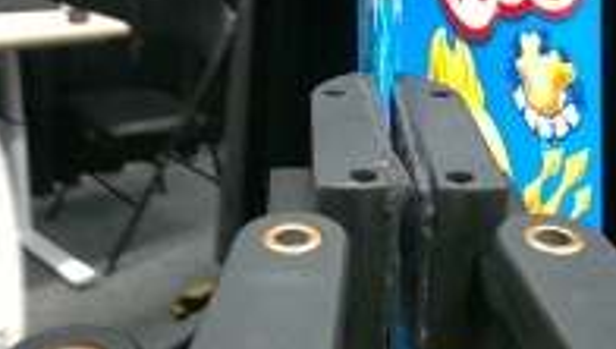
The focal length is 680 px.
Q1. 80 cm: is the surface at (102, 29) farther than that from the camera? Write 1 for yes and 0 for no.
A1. 1

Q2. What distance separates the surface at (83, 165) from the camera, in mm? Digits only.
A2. 2440

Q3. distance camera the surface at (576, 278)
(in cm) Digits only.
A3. 6.9

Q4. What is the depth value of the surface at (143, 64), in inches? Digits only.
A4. 95.1

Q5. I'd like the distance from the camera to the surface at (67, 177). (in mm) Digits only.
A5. 2419

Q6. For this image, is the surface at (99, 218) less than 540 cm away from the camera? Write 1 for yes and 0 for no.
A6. 1

